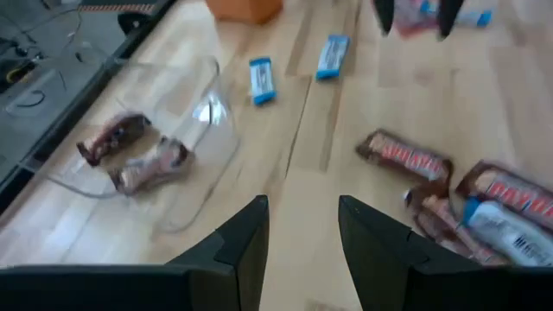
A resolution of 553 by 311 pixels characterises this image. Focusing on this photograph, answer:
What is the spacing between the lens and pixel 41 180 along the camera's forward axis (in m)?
0.38

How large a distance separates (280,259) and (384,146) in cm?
15.3

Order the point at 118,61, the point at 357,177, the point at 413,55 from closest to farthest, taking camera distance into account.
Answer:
1. the point at 357,177
2. the point at 413,55
3. the point at 118,61

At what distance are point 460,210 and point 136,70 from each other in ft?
1.74

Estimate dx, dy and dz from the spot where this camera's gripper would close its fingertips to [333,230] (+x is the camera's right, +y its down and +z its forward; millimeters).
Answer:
(41, 49, 157)

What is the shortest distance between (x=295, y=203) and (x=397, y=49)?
27.2 cm

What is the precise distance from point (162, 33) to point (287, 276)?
0.53 meters

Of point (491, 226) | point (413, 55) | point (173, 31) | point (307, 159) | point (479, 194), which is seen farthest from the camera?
point (173, 31)

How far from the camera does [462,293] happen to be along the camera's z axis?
0.04m

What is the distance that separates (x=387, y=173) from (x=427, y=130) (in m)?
0.07

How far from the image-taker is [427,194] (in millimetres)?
250

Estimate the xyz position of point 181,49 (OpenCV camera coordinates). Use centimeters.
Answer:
(-17.7, -19.8, 50.8)

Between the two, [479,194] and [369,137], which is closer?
[479,194]

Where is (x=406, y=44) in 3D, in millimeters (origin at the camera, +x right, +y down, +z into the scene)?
(182, -163, 398)

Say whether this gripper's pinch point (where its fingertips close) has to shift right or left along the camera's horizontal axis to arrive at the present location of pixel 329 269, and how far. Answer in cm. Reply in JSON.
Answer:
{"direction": "right", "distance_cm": 3.5}

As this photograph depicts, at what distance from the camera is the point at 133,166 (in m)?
0.33

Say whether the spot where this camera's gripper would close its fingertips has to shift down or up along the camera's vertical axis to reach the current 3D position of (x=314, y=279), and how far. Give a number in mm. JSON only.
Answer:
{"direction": "down", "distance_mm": 87}

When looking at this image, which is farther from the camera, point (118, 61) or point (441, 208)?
point (118, 61)

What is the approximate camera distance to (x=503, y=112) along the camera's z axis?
0.30m

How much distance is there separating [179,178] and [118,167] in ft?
0.32

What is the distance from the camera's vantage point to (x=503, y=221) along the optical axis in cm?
22.1

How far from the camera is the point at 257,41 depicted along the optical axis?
47.5cm

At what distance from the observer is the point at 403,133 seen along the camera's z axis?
1.024 feet

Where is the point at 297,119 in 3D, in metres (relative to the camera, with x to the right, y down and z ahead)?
(0.024, -0.049, 0.355)

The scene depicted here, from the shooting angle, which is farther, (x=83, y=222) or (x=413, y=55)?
(x=413, y=55)

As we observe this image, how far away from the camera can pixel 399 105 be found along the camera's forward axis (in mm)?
336

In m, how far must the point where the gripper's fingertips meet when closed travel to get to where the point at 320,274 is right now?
0.16
